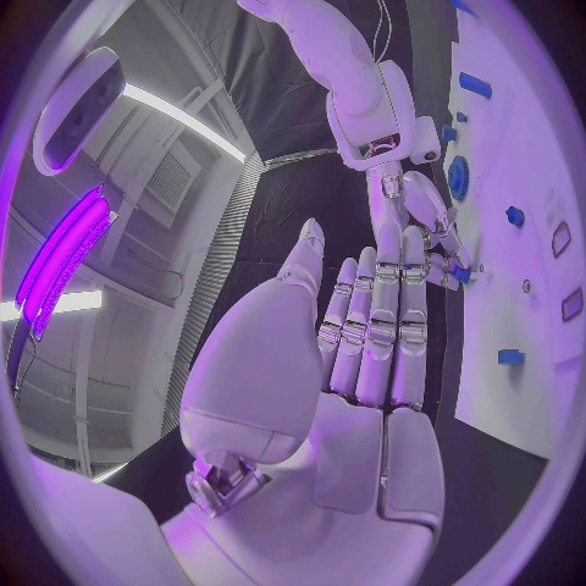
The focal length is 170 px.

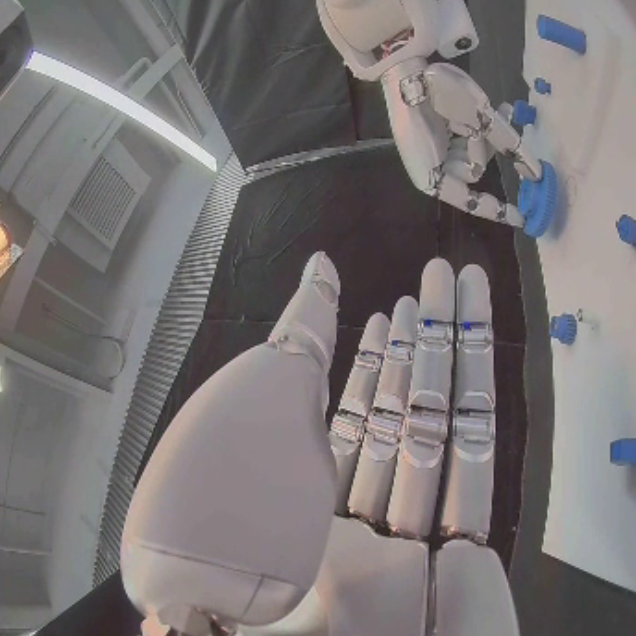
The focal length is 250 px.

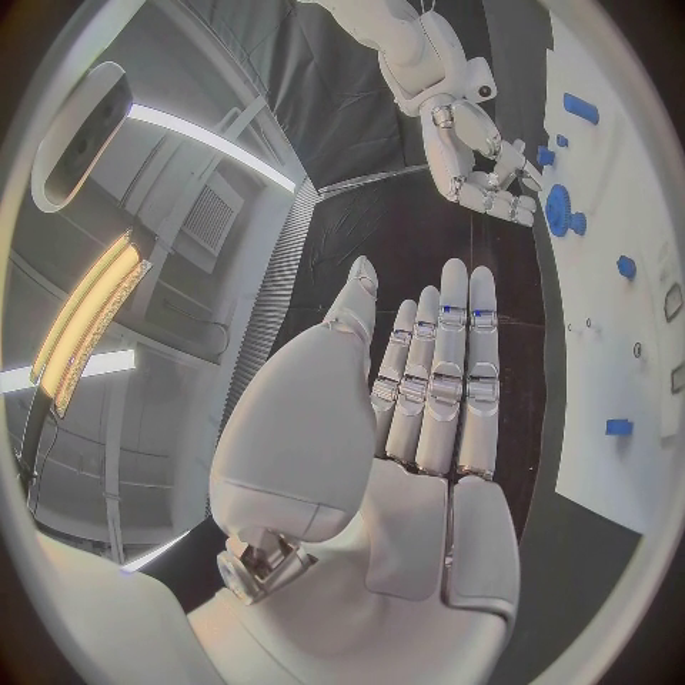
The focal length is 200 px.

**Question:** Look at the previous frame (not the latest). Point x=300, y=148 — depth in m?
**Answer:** 1.23

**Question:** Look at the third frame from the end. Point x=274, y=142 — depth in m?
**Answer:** 1.09

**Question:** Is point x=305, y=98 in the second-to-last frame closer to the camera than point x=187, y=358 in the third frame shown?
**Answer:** Yes

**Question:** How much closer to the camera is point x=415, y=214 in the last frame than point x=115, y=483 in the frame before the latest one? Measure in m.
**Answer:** 0.19

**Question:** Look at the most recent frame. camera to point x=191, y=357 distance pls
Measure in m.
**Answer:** 1.52

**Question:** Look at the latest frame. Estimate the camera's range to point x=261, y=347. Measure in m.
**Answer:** 1.28

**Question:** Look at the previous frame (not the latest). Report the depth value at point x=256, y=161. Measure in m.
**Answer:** 1.33

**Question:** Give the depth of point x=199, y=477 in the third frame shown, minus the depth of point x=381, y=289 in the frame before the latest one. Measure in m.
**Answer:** 0.61

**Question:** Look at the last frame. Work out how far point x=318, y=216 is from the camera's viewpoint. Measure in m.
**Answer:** 1.25

